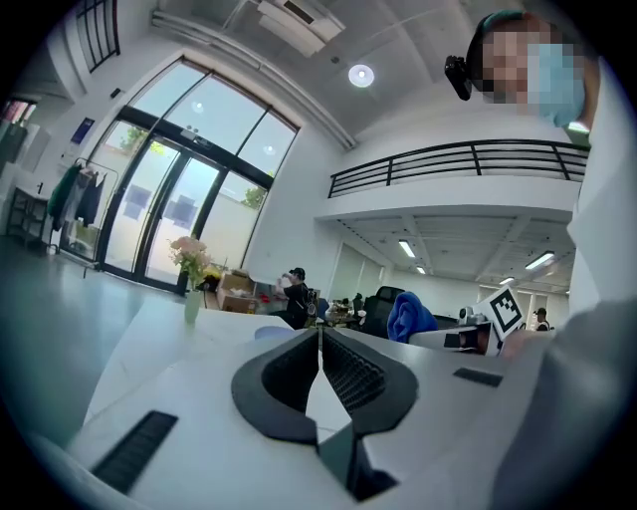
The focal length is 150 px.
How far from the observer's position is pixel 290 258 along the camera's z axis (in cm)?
310.6

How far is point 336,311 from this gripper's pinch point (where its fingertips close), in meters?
4.282

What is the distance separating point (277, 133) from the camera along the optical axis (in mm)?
2930

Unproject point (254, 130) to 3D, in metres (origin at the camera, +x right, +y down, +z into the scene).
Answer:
(-1.402, -2.668, 2.576)

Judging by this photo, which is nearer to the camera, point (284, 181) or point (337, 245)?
point (284, 181)

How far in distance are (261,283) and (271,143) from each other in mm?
3026

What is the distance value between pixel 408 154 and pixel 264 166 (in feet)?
9.645

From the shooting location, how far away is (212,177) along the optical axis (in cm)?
222.7

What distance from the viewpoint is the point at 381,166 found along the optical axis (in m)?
2.720

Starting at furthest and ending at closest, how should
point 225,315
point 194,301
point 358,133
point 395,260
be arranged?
point 395,260 > point 358,133 > point 225,315 > point 194,301

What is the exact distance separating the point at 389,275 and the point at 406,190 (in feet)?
14.712

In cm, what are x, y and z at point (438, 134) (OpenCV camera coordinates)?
(232.7, -232.2, 200.0)

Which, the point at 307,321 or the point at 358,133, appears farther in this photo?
the point at 358,133

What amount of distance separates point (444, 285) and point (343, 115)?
6.340 m

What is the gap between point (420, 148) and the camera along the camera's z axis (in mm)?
2228

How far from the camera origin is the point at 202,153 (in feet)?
6.504

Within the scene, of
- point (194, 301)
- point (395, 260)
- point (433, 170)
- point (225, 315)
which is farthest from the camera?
point (395, 260)

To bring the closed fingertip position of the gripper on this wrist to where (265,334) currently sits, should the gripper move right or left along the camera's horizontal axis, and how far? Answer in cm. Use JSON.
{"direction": "left", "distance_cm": 24.0}

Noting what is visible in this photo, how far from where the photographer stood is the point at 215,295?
204.1 centimetres

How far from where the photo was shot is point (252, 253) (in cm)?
260.0

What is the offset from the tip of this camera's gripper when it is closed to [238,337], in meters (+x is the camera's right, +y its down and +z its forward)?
(-0.320, 0.269, 0.388)

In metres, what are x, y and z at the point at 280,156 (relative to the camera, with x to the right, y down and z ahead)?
(-0.895, -2.239, 3.064)

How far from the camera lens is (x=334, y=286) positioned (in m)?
4.204

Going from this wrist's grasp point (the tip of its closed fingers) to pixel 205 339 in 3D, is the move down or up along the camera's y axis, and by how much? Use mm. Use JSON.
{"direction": "down", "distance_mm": 235}

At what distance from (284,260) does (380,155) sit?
3142mm

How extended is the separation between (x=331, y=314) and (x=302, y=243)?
2054mm

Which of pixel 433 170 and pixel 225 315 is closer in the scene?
pixel 225 315
